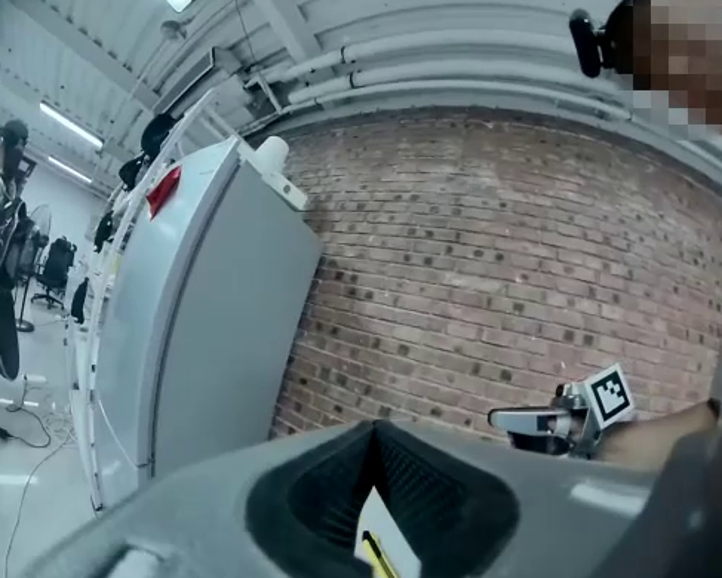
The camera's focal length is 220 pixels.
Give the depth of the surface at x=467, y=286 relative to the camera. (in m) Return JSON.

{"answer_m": 0.76}

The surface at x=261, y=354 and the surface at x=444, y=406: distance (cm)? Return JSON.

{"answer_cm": 66}

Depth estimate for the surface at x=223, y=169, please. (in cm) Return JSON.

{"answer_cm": 49}

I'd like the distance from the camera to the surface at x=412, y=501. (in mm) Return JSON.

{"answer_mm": 60}

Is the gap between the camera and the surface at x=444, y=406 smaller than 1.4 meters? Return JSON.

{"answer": true}

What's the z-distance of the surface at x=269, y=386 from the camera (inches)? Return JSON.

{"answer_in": 30}

